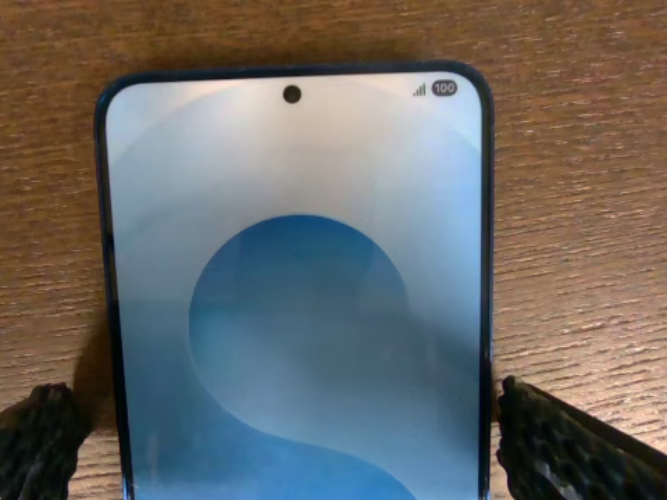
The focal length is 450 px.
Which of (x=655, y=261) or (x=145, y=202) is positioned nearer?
(x=145, y=202)

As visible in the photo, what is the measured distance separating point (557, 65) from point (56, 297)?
0.12 m

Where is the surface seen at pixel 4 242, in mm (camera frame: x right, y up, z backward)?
(-71, 2, -90)

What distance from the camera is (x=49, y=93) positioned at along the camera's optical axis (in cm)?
8.9

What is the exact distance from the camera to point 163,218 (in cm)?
8.5

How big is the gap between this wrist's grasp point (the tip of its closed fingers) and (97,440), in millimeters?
44

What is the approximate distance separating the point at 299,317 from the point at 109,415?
0.05m

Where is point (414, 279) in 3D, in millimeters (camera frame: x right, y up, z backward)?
(16, -6, -91)

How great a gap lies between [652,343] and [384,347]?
0.208ft

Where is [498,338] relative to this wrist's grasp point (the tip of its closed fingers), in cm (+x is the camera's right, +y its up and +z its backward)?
(4.6, 1.4, -0.9)

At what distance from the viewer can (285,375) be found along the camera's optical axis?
9.0cm

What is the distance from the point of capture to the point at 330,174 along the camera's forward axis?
87 mm

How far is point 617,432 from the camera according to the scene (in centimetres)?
7.4

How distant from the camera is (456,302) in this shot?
0.09m

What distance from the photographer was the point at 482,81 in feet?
0.29

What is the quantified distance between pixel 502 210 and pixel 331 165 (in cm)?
4.0

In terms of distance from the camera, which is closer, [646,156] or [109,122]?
[109,122]

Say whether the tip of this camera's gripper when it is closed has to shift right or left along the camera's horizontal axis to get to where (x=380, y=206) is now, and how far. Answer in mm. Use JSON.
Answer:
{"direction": "right", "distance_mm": 18}

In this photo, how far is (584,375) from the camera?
106mm

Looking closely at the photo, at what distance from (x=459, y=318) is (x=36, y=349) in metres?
0.09

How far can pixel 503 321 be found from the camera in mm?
103

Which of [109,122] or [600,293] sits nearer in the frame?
[109,122]

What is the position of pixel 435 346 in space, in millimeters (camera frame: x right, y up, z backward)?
(20, -19, -93)
